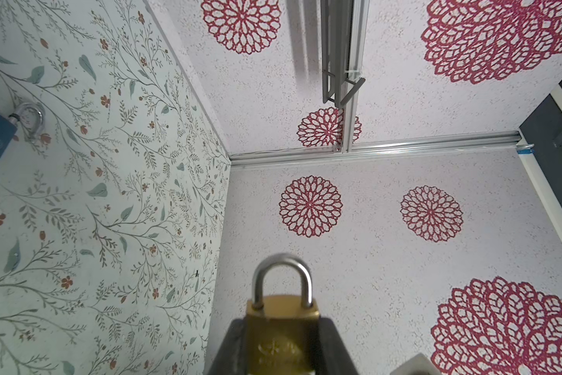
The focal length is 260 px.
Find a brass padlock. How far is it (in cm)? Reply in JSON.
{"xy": [281, 317], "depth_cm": 8.1}
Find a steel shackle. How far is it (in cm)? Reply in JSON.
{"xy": [307, 305], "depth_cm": 8.8}
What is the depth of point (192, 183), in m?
0.638
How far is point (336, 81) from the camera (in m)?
0.551
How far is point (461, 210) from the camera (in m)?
0.744
